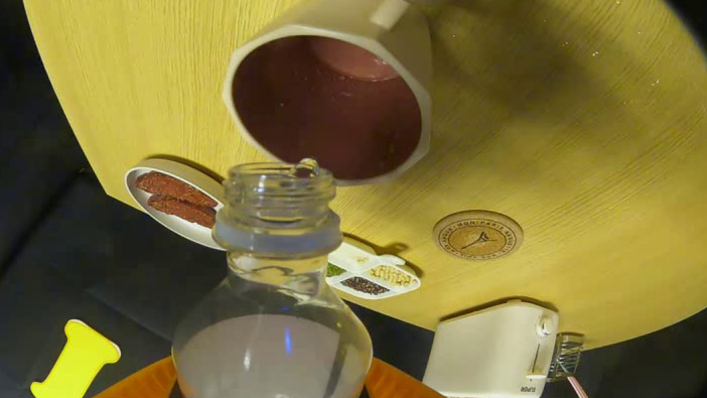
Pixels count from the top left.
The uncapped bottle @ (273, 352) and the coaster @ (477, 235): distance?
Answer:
Approx. 28.1 cm.
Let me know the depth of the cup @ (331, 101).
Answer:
Approx. 17.6 cm.
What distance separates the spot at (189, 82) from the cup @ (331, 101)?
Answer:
Approx. 15.1 cm.
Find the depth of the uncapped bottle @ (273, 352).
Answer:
Approx. 7.6 cm.
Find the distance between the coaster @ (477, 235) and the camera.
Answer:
Approx. 31.6 cm.
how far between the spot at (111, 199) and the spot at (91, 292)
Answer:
Approx. 29.5 cm.
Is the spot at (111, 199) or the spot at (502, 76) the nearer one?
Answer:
The spot at (502, 76).
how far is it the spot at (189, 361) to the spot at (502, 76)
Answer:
Approx. 22.4 cm.
